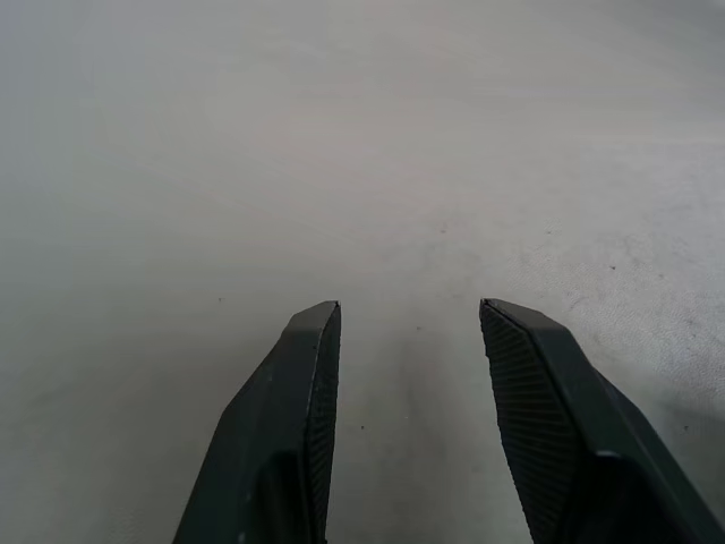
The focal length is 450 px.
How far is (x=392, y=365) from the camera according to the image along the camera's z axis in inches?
4.89

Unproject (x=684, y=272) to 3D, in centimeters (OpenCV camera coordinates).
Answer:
(12.6, -0.1, 17.4)

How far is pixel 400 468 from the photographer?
0.099 m

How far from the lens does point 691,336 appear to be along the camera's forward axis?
0.502ft

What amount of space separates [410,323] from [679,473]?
0.278ft

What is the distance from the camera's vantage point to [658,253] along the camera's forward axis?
17.9 centimetres

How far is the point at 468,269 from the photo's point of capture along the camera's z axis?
0.526 feet

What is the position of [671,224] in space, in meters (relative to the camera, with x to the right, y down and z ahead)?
(0.135, -0.022, 0.194)

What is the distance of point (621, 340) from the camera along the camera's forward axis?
148 millimetres

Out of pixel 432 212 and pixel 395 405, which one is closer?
pixel 395 405

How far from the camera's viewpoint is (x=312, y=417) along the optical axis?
6.6 cm

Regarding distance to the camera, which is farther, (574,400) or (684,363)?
(684,363)

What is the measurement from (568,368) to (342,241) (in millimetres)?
102

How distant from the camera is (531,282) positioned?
161mm

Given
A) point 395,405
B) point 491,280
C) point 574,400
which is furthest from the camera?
point 491,280

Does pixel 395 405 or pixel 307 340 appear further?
pixel 395 405

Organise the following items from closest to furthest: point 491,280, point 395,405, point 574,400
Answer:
point 574,400 < point 395,405 < point 491,280

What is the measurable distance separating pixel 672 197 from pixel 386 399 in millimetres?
184

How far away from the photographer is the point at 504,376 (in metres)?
0.085

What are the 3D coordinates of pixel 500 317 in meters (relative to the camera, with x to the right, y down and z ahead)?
(0.027, 0.008, 0.088)

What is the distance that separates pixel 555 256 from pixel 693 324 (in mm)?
52

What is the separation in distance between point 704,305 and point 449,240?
0.097 meters

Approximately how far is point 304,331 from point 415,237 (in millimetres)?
93
